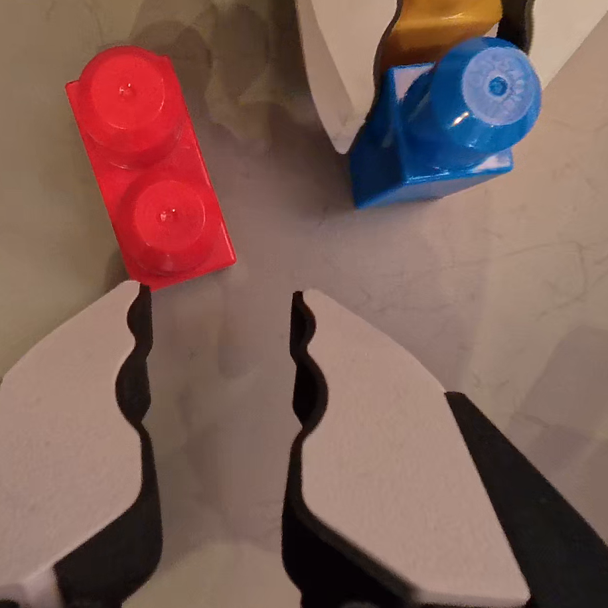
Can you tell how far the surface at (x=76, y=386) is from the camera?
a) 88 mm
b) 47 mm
a) 88 mm
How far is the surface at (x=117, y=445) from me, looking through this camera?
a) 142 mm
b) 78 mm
b) 78 mm
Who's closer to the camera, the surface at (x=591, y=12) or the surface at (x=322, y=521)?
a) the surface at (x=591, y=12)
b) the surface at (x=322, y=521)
b) the surface at (x=322, y=521)
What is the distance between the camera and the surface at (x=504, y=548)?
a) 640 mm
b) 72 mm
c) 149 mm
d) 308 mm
b) 72 mm
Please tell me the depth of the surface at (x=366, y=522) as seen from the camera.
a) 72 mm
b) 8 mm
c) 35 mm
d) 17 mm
a) 72 mm
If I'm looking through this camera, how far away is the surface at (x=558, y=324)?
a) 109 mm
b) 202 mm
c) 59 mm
b) 202 mm
